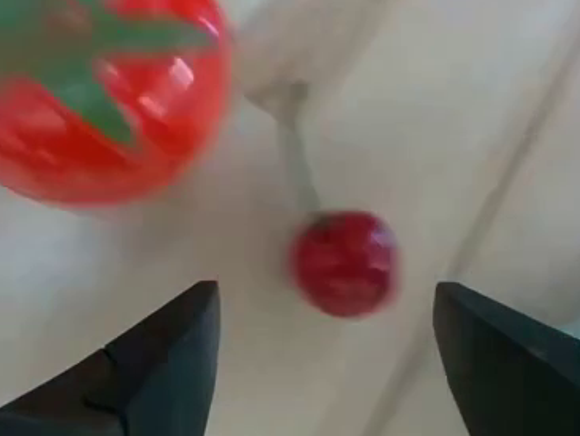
Prompt: If someone named the wrong side of the small red cherry seen at (343, 263) for the red tomato seen at (61, 62) from the camera's view, which side would a correction say: right or left?
Response: left

Prompt: If a line-scan sensor read this frame column by column starting from the right edge, which would it capture first, the small red cherry seen at (343, 263) or the red tomato seen at (61, 62)?
Response: the small red cherry

